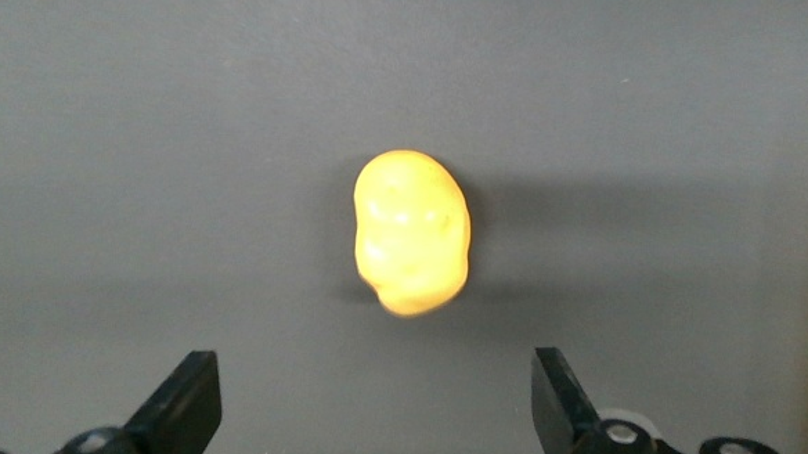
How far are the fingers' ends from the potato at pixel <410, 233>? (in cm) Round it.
12 centimetres
